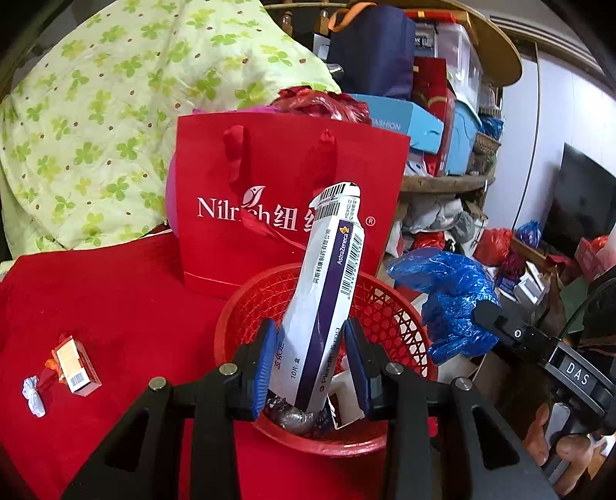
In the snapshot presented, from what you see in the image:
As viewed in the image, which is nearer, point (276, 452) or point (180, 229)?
point (276, 452)

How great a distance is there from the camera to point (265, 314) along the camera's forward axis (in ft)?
1.00

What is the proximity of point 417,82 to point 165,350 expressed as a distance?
0.95m

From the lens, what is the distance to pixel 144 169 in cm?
70.4

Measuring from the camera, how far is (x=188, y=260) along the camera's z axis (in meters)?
0.40

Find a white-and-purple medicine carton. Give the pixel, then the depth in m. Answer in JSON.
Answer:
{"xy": [327, 292], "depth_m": 0.110}

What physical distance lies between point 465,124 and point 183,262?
1.06 m

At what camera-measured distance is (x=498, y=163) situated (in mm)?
1372

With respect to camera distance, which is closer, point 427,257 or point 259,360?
point 259,360

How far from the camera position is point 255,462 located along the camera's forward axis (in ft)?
0.67

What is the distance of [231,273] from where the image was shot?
1.313 ft

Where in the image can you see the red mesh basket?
(388, 308)

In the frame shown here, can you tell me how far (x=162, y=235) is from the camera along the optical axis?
640 millimetres

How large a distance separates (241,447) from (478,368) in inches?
27.73

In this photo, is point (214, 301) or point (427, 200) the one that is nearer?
point (214, 301)

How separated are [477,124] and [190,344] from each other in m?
1.36

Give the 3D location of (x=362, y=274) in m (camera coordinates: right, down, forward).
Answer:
(0.076, 0.014, 0.319)

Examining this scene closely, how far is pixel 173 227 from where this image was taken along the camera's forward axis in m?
0.61

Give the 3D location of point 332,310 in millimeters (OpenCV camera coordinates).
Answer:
(12, 22, 108)
